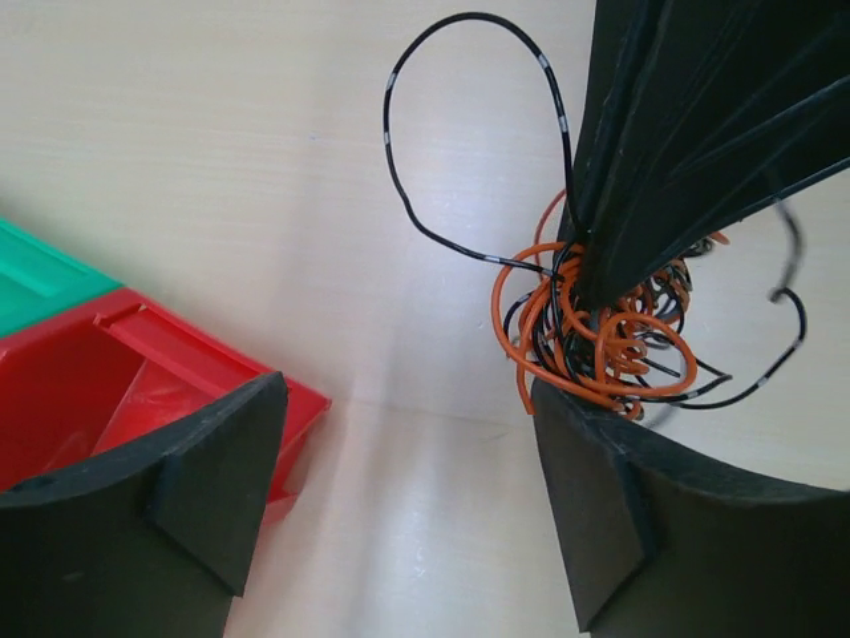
1. Should the end effector go left or right so it's aligned with the red plastic bin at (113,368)? Reply in plain English.
I'm going with left.
2. Distance the end effector must still advance to draw even with the red plastic bin? Reply in plain English.
Roughly 63 millimetres ahead of the tips.
